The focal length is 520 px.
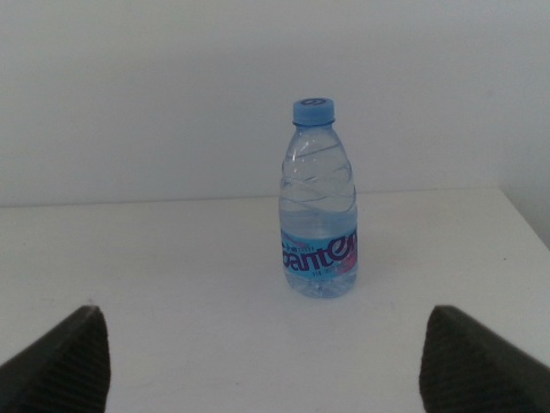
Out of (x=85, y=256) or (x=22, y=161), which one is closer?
(x=85, y=256)

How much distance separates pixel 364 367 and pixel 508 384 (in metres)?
0.295

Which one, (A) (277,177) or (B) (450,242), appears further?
(A) (277,177)

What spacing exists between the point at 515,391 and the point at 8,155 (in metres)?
0.699

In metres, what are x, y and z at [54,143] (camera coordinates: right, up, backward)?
(-0.282, 0.080, -0.648)

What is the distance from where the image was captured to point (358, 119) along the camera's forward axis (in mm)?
604

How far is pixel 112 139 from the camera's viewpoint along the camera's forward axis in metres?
0.639

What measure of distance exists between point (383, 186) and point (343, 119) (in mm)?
98

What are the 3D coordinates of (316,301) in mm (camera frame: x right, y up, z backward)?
(35, -80, -444)

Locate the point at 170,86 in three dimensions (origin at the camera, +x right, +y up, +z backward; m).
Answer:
(-0.123, 0.141, -0.603)

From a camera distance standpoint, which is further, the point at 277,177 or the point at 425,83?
the point at 277,177

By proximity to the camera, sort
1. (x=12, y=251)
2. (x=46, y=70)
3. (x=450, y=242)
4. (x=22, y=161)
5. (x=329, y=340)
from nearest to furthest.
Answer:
(x=329, y=340) → (x=450, y=242) → (x=12, y=251) → (x=46, y=70) → (x=22, y=161)

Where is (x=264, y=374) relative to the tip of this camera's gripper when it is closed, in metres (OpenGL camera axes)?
(-0.006, -0.087, -0.248)

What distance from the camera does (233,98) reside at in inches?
23.75

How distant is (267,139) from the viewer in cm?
62.3

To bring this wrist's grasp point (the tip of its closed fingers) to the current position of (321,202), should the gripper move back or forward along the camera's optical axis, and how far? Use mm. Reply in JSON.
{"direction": "forward", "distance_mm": 286}

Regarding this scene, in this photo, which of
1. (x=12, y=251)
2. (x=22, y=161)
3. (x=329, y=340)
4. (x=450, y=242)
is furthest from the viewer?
(x=22, y=161)

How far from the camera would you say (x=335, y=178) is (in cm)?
40.4

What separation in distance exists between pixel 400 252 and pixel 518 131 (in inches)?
8.42

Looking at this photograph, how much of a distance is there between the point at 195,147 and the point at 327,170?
0.276 metres

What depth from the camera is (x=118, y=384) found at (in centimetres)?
36.4

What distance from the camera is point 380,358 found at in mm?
376

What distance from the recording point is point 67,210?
660mm

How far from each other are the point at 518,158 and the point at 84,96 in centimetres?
51.1

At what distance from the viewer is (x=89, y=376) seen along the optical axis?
10.3 centimetres

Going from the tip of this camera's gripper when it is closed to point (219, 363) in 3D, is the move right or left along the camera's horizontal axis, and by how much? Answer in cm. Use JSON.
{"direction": "left", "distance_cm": 3.9}

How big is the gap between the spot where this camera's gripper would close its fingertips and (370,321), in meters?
0.312
